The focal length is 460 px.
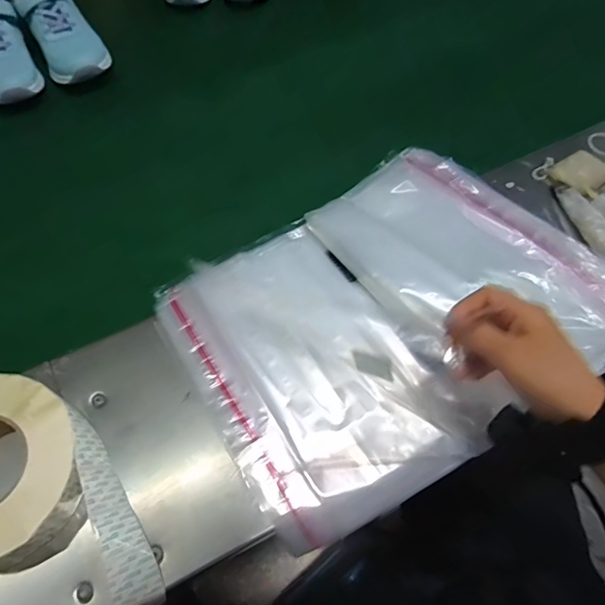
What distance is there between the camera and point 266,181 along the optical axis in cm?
85.2

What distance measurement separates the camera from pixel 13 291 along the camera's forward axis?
73.8 cm

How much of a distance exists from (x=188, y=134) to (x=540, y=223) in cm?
59.7

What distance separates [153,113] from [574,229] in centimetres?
68.0

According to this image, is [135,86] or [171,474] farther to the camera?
[135,86]

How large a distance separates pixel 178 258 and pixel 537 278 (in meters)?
0.617

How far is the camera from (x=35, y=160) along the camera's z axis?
0.768 meters

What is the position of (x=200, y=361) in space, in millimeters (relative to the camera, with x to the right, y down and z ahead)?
(-102, 59, 443)

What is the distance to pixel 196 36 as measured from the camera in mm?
791

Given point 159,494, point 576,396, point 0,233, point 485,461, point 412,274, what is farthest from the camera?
point 0,233

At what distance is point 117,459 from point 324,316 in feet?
0.797

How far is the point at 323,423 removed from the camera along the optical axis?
41.8 cm

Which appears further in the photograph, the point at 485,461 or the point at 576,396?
the point at 485,461

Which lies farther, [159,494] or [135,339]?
[135,339]

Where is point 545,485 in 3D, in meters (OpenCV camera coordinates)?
(0.290, 0.222, 0.570)

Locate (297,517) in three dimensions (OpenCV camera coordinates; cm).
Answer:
(-0.5, 18.1, 37.7)

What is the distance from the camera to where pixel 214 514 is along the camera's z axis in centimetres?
37.7

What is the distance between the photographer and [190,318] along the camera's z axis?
466 millimetres

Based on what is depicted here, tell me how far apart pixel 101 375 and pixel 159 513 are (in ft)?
0.486

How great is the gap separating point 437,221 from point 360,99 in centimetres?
30.8

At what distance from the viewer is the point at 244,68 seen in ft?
2.585

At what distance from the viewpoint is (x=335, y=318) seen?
0.479m

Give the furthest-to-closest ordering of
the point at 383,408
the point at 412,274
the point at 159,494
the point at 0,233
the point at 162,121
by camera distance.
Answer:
the point at 162,121 > the point at 0,233 > the point at 412,274 > the point at 383,408 > the point at 159,494
